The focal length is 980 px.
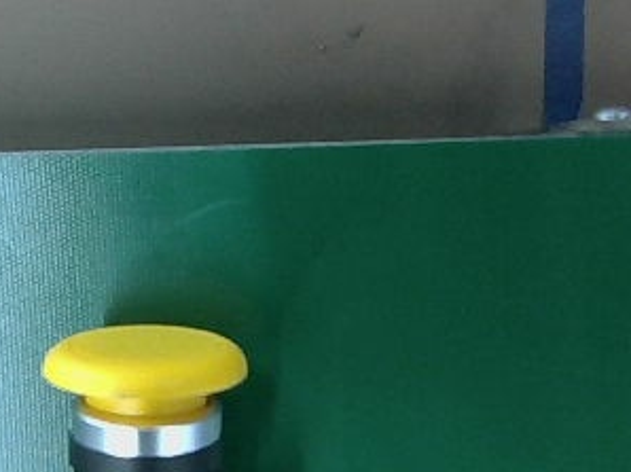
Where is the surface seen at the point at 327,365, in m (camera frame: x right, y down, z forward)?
(0.002, 0.027, 0.209)

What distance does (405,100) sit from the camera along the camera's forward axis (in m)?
0.273

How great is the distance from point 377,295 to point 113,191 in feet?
0.197

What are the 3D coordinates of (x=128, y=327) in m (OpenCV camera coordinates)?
(-0.040, 0.019, 0.207)

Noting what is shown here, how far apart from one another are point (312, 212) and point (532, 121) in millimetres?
93

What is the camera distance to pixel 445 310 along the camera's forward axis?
0.208m

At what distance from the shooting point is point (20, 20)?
27.3cm

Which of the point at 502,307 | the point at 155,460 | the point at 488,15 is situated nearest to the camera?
the point at 155,460

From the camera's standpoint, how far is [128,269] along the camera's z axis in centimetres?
20.8

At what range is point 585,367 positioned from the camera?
20.9cm

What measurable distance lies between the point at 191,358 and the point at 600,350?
84 millimetres

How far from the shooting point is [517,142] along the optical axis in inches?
8.07

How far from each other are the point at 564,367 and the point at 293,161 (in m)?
0.070

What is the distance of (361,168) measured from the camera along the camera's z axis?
206mm

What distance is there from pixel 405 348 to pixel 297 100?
3.63 inches

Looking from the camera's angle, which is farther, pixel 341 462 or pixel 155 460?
pixel 341 462

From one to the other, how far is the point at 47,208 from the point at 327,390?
0.071 meters

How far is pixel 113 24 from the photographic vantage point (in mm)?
273

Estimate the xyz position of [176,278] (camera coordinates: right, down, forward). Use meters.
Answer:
(-0.030, 0.009, 0.208)

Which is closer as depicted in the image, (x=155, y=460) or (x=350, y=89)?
(x=155, y=460)

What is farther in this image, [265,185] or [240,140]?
[240,140]

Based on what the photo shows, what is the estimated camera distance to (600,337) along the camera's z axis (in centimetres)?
20.8

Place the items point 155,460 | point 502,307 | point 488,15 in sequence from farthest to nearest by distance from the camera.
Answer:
1. point 488,15
2. point 502,307
3. point 155,460
